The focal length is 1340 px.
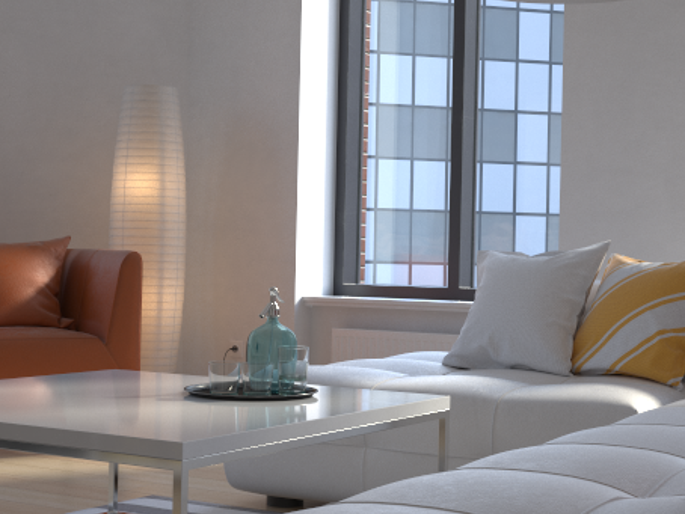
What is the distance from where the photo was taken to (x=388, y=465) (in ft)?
12.7

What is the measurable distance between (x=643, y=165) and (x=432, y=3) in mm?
1540

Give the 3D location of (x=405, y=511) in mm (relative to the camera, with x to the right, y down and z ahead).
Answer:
(88, 359, 1884)

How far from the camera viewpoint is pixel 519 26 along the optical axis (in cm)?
617

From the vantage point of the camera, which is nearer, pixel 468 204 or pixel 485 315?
pixel 485 315

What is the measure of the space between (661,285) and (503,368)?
593 mm

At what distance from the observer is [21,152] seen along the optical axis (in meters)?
6.38

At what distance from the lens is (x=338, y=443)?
13.0 feet

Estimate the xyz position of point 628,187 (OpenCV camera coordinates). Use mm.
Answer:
(1159, -281, 5413)

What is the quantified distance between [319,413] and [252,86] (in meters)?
3.67

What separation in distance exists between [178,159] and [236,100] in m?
0.50

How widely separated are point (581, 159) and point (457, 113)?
852 millimetres

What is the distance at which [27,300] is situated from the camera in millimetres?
5412

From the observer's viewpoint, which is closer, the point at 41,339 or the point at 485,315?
the point at 485,315

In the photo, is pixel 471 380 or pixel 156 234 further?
pixel 156 234

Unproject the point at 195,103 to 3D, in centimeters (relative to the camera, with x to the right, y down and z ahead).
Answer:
(-72, -75, 655)

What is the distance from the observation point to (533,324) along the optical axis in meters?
4.30

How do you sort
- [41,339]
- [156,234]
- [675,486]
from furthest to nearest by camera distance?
[156,234]
[41,339]
[675,486]

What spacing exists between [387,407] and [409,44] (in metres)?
3.67

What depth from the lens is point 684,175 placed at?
530cm

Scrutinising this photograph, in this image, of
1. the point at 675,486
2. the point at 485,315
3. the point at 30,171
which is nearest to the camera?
the point at 675,486

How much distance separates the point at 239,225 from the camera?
21.0 ft

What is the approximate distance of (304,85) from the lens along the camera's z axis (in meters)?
6.27
